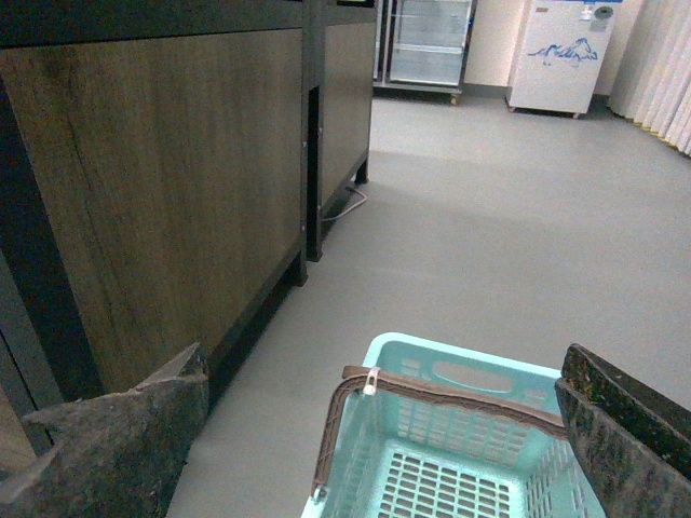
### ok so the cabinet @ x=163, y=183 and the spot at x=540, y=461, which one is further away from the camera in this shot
spot at x=540, y=461

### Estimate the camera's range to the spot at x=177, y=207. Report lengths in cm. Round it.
52

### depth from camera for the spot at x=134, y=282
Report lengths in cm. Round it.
45

